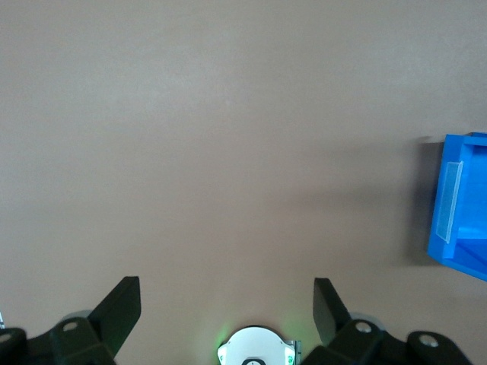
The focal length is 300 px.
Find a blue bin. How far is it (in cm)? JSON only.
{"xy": [457, 245], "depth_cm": 60.0}
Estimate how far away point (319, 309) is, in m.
0.139
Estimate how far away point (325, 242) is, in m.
0.638
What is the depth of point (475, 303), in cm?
63.9
